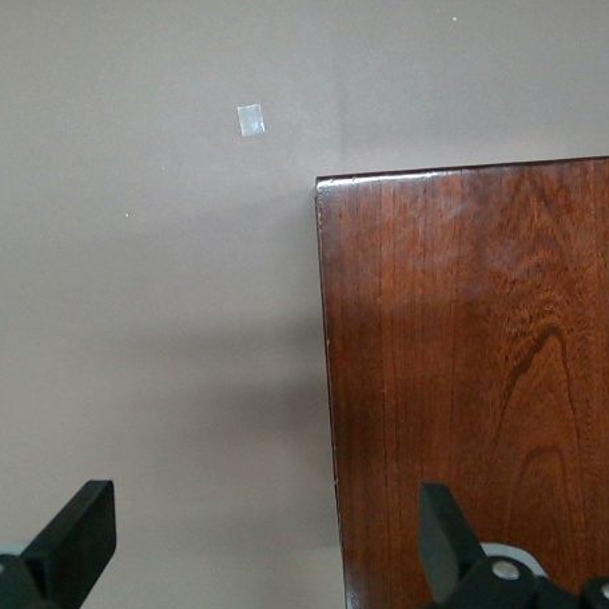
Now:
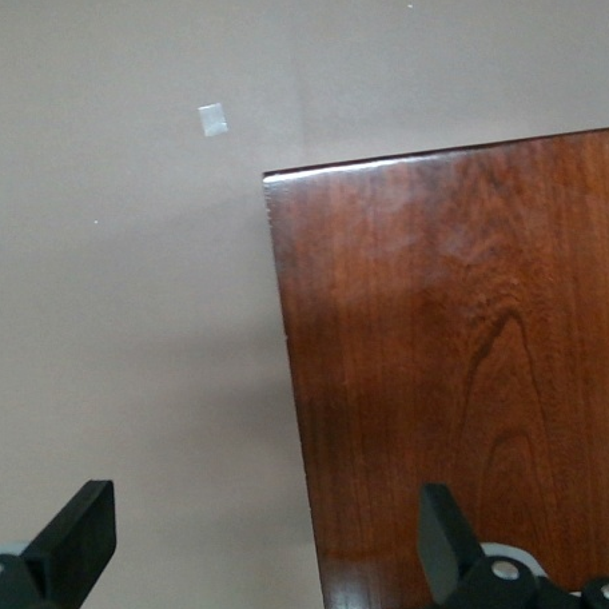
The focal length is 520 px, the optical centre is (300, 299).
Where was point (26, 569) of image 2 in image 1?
on the gripper
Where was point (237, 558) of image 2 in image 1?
[246, 559]
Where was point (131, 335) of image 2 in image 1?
[155, 331]
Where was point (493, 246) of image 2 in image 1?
[539, 263]
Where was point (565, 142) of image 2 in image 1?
out of view
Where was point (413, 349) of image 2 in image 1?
[453, 360]
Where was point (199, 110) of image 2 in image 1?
[238, 110]
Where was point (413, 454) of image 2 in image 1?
[446, 465]
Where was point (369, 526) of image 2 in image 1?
[397, 535]
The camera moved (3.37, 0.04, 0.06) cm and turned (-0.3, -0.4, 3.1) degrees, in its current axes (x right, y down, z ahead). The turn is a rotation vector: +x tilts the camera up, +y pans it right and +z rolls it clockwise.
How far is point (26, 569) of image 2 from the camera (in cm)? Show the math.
In image 1: it moves with the camera, so can't triangulate
Estimated depth ≈ 11.2 cm
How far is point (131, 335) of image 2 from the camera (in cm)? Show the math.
In image 1: (155, 331)
Lens distortion: small
Corrected for the turn = (155, 331) rotated by (0.3, 0.4, -3.1) degrees = (161, 336)
Disparity in x = 161 - 131 = 30 px
Pixels from centre = 161 - 300 = -139 px
Depth = (focal length * move right - pixels from centre * move ahead) / disparity = (520 * 3.37 - (-139) * 0.06) / 30 = (1752.4 - (-8.34)) / 30 = 1760.74 / 30 = 58.7 cm
